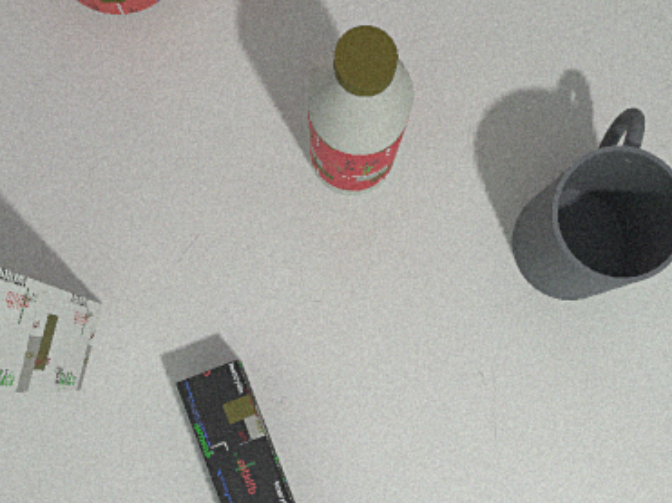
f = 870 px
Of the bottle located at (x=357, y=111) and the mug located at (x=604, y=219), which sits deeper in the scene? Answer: The mug.
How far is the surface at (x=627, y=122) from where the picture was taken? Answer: About 516 mm.
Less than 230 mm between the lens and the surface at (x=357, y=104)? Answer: No.
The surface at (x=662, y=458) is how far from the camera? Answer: About 564 mm.
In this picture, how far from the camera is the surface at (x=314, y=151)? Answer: About 532 mm.
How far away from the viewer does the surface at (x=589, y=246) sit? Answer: About 580 mm.
